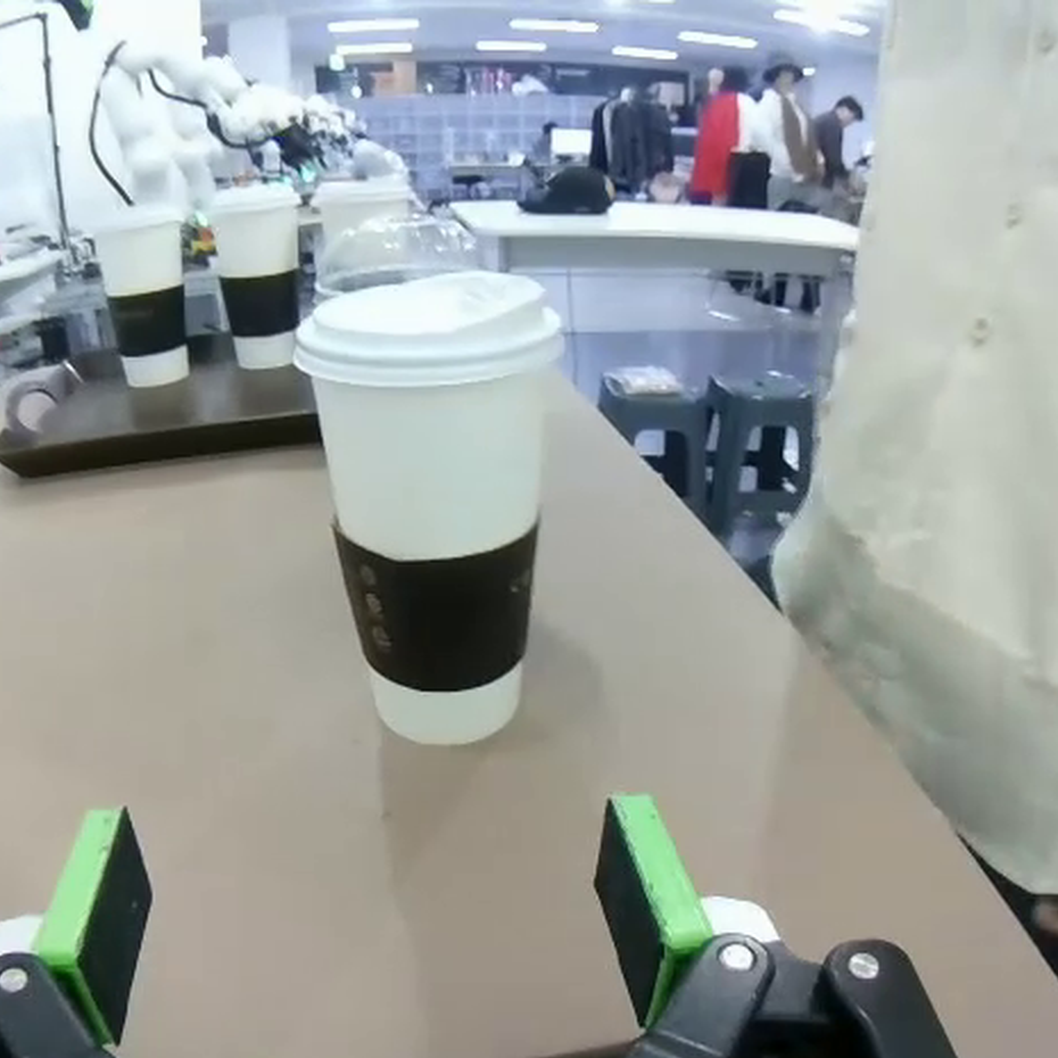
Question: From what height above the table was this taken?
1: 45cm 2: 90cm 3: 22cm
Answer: 3

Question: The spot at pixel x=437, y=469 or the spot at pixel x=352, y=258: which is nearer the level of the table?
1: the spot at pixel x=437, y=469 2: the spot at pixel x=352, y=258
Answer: 1

